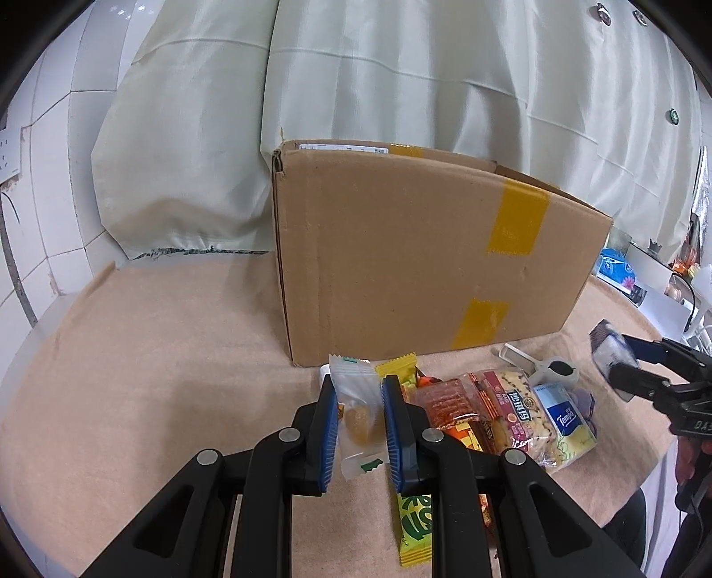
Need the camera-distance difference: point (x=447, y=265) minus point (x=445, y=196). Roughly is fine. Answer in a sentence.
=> It's 32 mm deeper.
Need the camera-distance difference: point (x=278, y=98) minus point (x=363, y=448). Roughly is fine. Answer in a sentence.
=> It's 158 mm deeper.
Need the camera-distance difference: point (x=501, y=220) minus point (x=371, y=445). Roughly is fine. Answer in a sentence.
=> It's 68 mm deeper.
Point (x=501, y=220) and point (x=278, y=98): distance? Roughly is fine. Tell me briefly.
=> 303 mm or so.
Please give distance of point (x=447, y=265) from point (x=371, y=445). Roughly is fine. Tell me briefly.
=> roughly 132 mm
